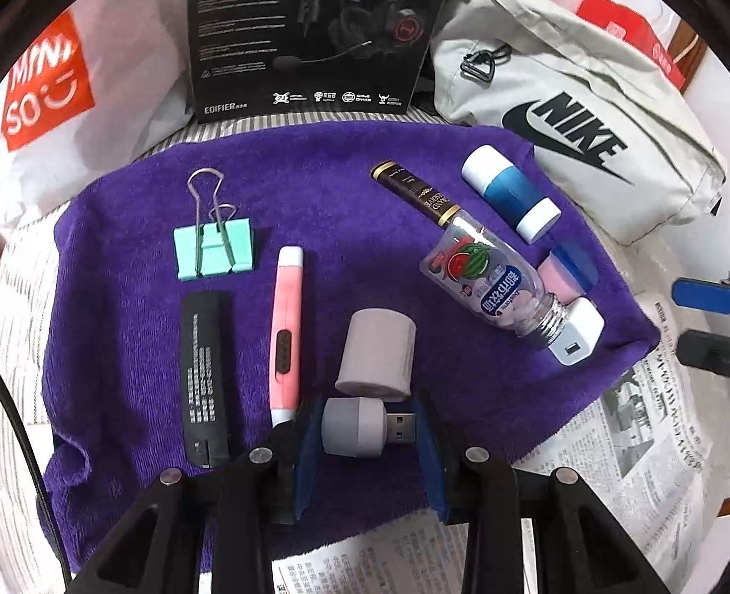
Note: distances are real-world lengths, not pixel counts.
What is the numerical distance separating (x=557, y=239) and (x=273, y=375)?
0.217m

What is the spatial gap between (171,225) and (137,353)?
0.078 meters

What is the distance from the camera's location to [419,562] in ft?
0.315

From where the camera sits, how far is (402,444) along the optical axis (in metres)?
0.117

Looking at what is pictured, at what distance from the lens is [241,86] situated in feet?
0.674

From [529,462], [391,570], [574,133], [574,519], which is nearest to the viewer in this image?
[574,519]

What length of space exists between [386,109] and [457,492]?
31.7 cm

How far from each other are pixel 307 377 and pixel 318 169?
0.134 m

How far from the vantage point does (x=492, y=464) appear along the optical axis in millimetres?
68

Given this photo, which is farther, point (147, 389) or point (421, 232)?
point (421, 232)

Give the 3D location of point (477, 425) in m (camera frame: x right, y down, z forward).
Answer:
(0.053, 0.059, 0.126)

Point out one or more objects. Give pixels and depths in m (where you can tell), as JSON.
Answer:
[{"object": "small grey USB plug", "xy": [355, 425], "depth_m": 0.099}, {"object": "mint binder clip", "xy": [213, 250], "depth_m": 0.139}, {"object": "blue-and-white tube", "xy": [510, 193], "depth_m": 0.185}, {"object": "black headset box", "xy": [313, 44]}, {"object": "brown-and-gold tube", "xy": [417, 193], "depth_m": 0.189}, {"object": "black stick", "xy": [207, 377], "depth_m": 0.110}]

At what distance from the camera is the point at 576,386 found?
0.121 metres

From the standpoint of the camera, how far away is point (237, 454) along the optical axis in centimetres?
10.4

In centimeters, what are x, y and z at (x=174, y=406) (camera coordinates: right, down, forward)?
(-8.5, 4.7, 11.0)

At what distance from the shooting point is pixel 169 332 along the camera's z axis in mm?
126

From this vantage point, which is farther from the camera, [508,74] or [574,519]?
[508,74]

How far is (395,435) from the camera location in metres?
0.107
